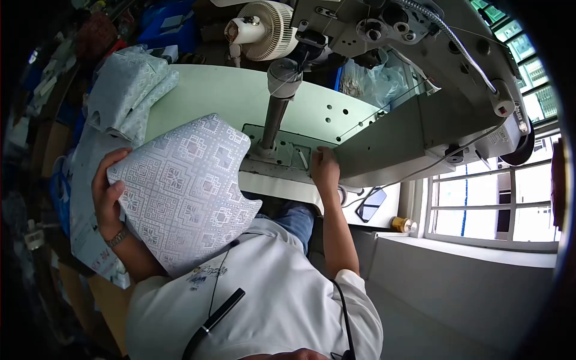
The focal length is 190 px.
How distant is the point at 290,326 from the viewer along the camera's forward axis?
186 millimetres

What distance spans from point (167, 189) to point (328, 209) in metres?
0.374

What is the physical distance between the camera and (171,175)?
258 millimetres

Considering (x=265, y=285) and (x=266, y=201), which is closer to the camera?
(x=265, y=285)

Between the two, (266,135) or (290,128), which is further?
(290,128)

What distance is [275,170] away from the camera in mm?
669

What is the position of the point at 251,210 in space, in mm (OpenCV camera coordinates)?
(-72, 56, 407)

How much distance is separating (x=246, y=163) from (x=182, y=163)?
0.386 metres

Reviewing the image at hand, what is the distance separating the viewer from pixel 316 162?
20.30 inches

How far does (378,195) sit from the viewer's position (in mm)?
735

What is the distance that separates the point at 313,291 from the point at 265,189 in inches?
17.66

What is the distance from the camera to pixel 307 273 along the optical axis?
31.1cm

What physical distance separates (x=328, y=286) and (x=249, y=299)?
0.497ft

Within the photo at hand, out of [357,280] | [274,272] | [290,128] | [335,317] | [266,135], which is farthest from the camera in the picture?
[290,128]

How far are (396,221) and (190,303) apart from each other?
2.623ft

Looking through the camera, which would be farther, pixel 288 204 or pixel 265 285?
pixel 288 204

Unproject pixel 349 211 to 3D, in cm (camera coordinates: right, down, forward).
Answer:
(26.1, 10.8, 70.6)

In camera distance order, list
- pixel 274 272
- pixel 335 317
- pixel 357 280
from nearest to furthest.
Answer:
pixel 335 317 → pixel 274 272 → pixel 357 280

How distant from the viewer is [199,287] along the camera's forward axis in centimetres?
23.1

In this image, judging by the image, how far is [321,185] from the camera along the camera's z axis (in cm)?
48.9

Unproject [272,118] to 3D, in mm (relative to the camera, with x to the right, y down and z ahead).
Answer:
(-26, -149, 396)

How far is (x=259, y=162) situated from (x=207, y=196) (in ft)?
1.193

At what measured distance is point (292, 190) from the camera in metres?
0.689
